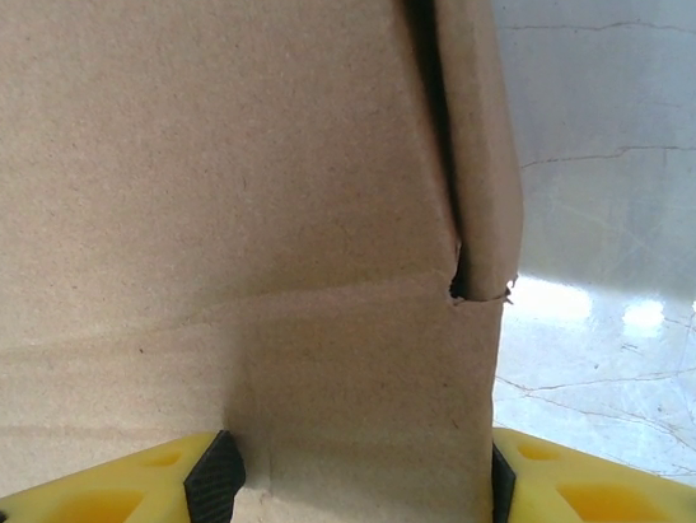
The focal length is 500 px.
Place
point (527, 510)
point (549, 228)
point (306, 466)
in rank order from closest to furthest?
point (527, 510)
point (306, 466)
point (549, 228)

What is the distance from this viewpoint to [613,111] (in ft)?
0.327

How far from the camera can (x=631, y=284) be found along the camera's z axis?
11.2 cm

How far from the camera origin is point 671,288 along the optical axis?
109 millimetres

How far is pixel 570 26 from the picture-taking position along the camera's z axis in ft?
0.316

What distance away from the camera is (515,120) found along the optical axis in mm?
107

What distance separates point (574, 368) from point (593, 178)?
4.8 cm

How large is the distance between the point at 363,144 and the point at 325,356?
1.47 inches

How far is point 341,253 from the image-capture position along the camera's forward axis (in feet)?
0.287

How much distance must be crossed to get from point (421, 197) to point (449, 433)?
0.038 meters

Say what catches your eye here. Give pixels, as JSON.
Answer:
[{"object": "cardboard panel", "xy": [192, 177]}]

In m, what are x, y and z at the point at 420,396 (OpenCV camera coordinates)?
(0.012, 0.022, 0.082)

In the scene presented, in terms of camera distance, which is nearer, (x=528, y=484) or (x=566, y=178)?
(x=528, y=484)

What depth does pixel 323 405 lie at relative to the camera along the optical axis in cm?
8.9

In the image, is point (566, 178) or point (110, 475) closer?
point (110, 475)

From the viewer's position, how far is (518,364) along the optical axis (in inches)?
5.12

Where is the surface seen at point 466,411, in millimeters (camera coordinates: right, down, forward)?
(19, 24, 80)
